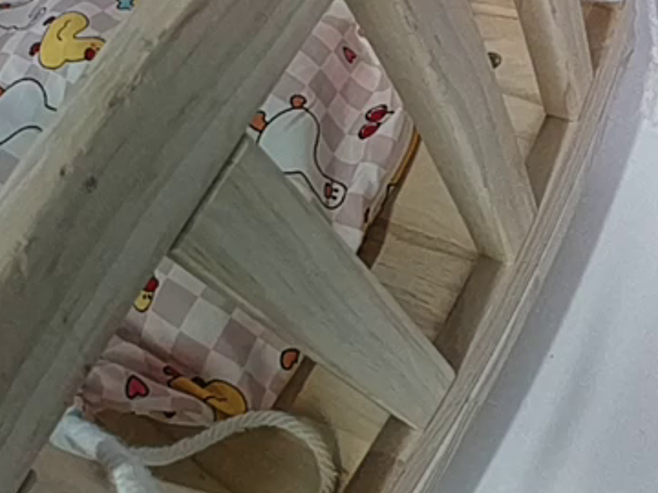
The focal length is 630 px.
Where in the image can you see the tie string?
(192,448)

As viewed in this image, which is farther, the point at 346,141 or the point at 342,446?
the point at 346,141

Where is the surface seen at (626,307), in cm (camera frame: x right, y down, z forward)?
(16.8, 3.4, 32.8)

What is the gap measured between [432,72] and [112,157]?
9.0 cm

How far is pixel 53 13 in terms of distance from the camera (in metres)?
0.31

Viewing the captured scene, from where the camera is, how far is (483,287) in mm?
241

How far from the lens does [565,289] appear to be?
0.35m

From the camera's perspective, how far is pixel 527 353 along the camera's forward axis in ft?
1.12

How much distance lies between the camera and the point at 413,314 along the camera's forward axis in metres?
0.28

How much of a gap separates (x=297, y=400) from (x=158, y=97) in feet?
0.69

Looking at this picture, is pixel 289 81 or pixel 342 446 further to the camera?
pixel 289 81

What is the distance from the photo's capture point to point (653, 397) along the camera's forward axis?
0.30 m

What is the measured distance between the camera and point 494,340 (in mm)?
240

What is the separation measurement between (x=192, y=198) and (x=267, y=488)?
19.5 centimetres

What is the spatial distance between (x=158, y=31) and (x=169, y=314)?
0.18 metres

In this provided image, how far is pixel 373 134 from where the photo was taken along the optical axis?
30.8 centimetres

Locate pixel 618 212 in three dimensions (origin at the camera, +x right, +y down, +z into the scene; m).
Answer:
(0.176, -0.020, 0.354)

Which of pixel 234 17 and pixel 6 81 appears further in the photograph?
pixel 6 81
